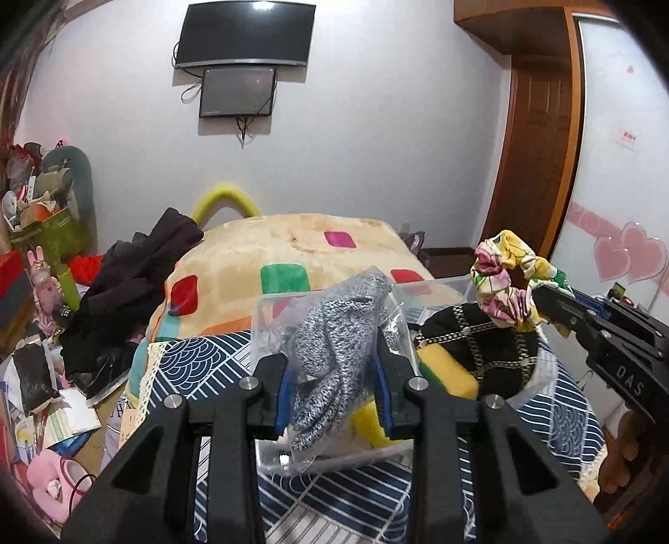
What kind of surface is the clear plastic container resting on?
A blue and white patterned cloth

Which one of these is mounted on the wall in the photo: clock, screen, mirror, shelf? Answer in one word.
Screen

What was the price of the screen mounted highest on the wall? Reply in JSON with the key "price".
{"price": "can't tell from the photo"}

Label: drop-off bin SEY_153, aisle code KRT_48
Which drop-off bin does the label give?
SEY_153

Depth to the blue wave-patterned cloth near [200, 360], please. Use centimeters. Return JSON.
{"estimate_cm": 24.2}

